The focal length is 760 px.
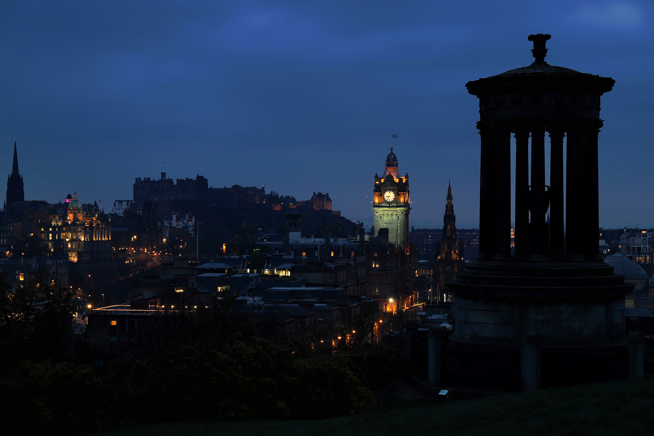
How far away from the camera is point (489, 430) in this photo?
2119cm

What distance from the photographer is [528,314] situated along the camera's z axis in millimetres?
30281

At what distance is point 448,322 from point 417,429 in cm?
2185

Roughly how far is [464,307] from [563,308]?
4101 millimetres

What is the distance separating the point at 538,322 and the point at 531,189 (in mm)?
5947

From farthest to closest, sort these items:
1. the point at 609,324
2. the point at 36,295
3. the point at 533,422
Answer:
the point at 36,295, the point at 609,324, the point at 533,422

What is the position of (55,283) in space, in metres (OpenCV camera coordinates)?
(-15.76, 3.81, 43.88)

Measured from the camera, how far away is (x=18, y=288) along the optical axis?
42.0 metres

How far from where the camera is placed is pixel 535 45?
34062 mm

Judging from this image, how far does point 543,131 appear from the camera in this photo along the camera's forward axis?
31828 millimetres

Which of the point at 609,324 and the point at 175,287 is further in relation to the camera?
the point at 175,287

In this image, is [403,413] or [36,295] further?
[36,295]

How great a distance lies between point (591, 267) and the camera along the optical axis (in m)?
31.0

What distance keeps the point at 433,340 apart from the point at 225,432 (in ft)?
29.7

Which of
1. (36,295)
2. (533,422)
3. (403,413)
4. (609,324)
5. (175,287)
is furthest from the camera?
(175,287)

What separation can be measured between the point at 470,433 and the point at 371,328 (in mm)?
23968

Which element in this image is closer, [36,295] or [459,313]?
[459,313]

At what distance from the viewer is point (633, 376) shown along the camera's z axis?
91.5 ft

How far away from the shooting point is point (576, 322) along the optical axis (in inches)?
1192

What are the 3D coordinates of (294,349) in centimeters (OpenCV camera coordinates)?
(-213, 871, 5009)

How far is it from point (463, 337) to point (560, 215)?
260 inches

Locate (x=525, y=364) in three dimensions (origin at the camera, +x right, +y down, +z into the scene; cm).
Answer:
(740, 547, 2816)

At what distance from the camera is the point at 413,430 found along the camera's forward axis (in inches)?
899
